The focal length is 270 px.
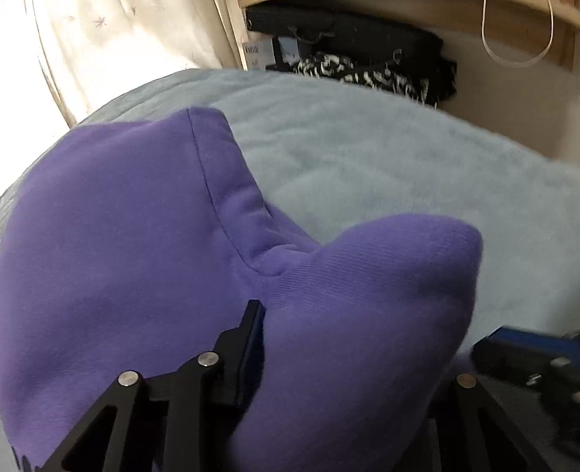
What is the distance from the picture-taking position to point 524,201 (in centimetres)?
17.2

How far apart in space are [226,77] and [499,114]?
2.873 ft

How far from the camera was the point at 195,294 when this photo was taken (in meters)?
0.129

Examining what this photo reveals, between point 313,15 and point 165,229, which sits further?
point 313,15

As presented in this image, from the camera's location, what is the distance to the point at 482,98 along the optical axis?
25.42 inches

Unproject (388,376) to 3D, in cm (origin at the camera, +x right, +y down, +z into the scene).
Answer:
(2.6, 3.8, 6.1)

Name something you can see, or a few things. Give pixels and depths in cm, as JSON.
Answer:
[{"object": "zebra-patterned cloth", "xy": [363, 74], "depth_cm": 63.6}]

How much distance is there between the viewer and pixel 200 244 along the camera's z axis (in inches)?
5.44

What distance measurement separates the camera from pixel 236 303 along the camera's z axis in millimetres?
127

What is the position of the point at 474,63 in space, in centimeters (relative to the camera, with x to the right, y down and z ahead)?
(59.7, -57.1, 58.2)

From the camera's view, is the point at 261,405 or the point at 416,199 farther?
the point at 416,199

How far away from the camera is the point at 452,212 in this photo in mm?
182

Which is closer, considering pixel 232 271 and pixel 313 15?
pixel 232 271

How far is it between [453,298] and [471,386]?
3.0cm

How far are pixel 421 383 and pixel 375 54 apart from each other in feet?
2.703

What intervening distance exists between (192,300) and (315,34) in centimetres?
89.1

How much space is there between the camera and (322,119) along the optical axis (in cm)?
33.2

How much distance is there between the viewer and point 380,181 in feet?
0.738
